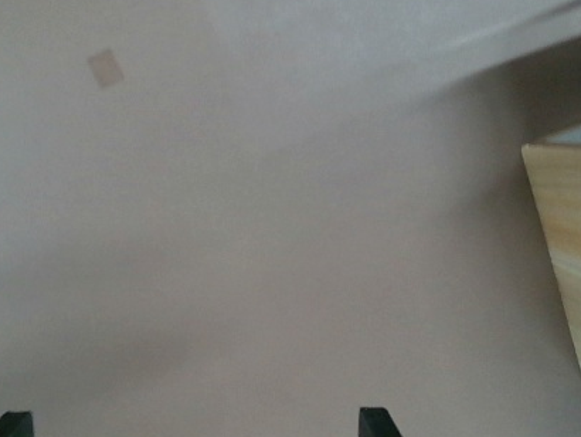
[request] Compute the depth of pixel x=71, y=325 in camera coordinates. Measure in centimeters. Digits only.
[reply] 50.4
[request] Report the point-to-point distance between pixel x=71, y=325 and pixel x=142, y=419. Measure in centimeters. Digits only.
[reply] 11.7
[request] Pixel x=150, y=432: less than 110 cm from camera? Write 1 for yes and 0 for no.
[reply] 1
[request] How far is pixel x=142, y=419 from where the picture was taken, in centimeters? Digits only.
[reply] 53.0
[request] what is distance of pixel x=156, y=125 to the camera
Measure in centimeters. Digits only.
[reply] 48.2
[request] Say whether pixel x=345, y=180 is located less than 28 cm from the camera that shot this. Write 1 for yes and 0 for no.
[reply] 0
